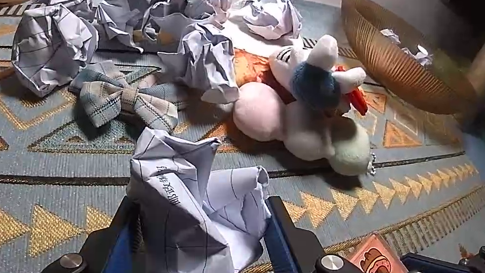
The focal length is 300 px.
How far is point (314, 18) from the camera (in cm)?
44.8
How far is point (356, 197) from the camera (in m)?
0.203
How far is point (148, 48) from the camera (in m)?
0.253
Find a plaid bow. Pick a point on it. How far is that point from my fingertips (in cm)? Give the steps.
Where the fingertips would meet: pixel (199, 204), depth ≈ 13.1 cm
Plaid bow: pixel (103, 86), depth ≈ 18.9 cm
Forward = object depth - fingertip depth = 18.9 - 13.1 = 5.8 cm
Right of the fingertips ≈ -6.2 cm
Down from the fingertips ≈ -6.0 cm
Total distance = sqrt(forward^2 + right^2 + down^2) = sqrt(5.8^2 + (-6.2)^2 + (-6.0)^2) = 10.4 cm
